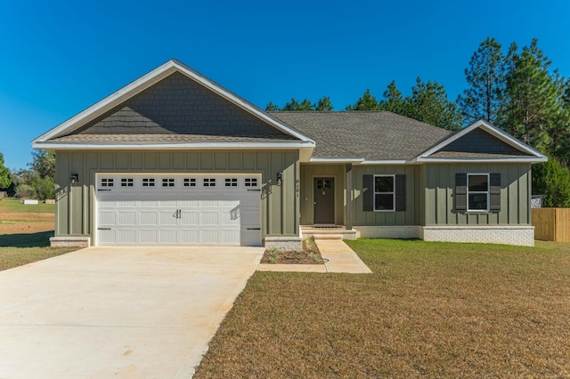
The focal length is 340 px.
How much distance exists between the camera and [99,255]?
8.62 meters

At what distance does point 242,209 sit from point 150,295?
195 inches

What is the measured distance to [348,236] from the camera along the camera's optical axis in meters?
12.4

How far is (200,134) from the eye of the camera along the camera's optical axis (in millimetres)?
10062

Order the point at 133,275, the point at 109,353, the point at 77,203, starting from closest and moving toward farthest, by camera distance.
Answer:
the point at 109,353 < the point at 133,275 < the point at 77,203

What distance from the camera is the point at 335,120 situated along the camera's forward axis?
17.0m

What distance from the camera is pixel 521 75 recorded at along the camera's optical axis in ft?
80.6

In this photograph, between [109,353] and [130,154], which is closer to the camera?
[109,353]

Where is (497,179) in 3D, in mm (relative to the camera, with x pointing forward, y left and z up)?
(12133, -7595, 366)

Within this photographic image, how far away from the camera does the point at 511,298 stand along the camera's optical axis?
531 cm

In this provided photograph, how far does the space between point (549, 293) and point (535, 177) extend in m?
15.4

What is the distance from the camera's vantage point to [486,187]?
40.0 feet

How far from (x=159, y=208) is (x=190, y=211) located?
91 cm

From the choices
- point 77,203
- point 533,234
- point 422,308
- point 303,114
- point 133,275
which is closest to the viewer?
point 422,308

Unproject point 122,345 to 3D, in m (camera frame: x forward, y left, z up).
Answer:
(3.58, 1.71, -1.65)

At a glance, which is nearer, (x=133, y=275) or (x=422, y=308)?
(x=422, y=308)

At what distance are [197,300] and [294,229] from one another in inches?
201

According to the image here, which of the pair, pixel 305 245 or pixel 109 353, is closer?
pixel 109 353

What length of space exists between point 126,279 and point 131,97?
6.18 metres

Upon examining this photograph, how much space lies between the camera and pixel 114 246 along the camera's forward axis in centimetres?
998

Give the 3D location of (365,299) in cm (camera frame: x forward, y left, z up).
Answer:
(513, -122, -166)

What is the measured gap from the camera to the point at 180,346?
3557 mm

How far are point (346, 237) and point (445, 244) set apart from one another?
3.34m
